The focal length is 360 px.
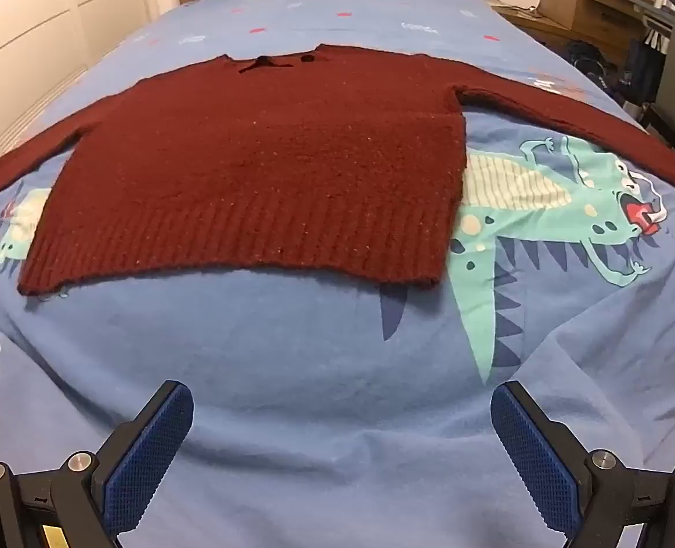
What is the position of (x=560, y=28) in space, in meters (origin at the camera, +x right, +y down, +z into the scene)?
(1.079, -1.213, 1.181)

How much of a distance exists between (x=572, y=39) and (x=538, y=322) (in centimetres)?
186.1

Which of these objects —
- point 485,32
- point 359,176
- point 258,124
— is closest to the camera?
point 359,176

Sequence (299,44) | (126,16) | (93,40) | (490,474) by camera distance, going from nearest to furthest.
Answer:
(490,474) → (299,44) → (93,40) → (126,16)

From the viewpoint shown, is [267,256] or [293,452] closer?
[293,452]

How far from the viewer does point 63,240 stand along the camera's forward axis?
283 millimetres

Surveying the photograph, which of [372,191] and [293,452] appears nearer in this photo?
[293,452]

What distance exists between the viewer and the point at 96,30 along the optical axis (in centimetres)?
108.7

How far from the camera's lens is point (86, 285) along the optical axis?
0.251 meters

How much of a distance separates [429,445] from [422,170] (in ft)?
0.707

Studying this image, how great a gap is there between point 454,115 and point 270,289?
0.839 ft

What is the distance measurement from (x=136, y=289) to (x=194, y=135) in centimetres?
19.6

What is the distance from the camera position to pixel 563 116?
0.379m

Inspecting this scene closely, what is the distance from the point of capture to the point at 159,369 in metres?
0.211

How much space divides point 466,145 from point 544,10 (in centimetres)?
197.0

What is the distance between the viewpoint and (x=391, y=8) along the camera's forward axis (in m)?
0.825

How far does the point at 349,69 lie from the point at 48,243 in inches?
16.98

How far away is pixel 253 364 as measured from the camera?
215 millimetres

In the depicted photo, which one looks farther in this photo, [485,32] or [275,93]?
[485,32]

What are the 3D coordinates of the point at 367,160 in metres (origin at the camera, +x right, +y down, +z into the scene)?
(0.026, -0.100, 0.306)

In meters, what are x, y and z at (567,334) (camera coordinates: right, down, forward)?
(0.161, 0.042, 0.211)

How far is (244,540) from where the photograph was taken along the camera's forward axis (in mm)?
152

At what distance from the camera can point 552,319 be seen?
0.722 feet
